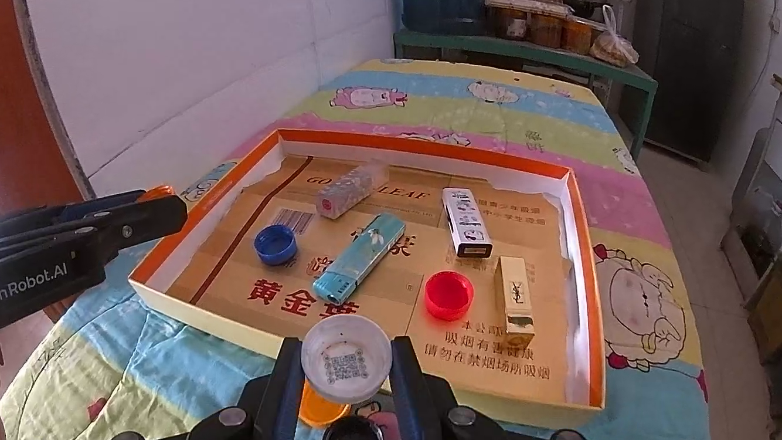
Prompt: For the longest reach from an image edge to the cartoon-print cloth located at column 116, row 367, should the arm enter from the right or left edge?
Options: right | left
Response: right

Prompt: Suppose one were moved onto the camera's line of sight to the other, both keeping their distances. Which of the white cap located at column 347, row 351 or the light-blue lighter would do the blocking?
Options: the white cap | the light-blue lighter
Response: the white cap

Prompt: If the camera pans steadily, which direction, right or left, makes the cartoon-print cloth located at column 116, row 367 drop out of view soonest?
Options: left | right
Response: right

